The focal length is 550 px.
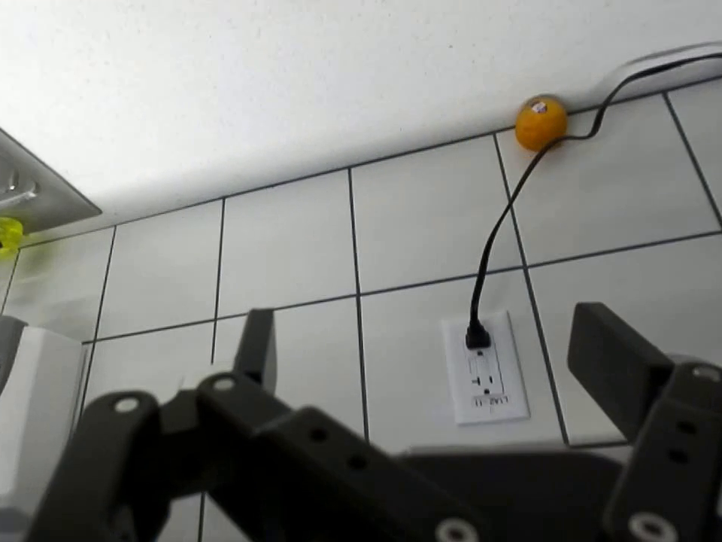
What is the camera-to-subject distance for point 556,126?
68.6 cm

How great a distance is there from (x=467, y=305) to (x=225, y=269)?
343mm

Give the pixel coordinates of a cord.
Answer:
(485, 260)

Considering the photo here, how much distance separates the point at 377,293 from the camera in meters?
0.690

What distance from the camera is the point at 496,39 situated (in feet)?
2.029

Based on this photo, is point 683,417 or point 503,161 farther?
point 503,161

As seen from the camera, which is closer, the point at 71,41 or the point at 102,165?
the point at 71,41

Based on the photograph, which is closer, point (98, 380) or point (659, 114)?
point (659, 114)

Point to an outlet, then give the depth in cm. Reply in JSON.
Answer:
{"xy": [488, 369], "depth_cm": 60.7}

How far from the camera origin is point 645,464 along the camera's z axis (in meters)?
0.084

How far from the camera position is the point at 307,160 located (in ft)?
2.549

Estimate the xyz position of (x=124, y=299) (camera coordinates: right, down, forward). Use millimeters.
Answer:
(-356, 42, 800)

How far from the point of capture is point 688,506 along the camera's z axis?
0.075m

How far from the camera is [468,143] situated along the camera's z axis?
75.7 centimetres

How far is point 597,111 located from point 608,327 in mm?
653

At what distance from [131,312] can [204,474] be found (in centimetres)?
73.7

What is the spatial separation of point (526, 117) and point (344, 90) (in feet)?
0.743

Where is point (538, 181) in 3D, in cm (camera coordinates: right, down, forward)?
(21.9, -11.1, 69.7)

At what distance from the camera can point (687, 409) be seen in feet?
0.325
